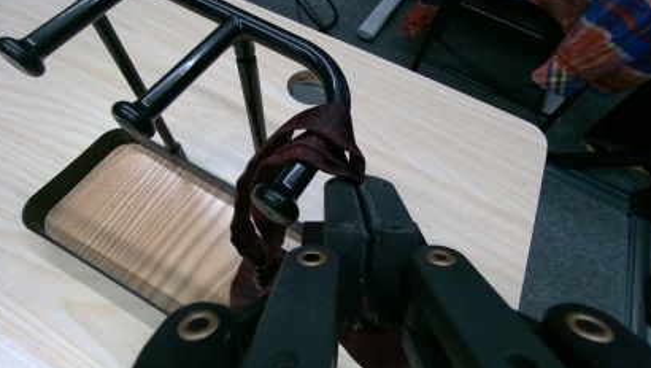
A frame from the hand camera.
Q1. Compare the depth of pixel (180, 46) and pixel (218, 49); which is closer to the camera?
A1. pixel (218, 49)

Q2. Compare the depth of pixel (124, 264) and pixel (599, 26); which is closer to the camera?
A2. pixel (124, 264)

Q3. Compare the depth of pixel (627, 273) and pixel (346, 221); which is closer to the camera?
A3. pixel (346, 221)

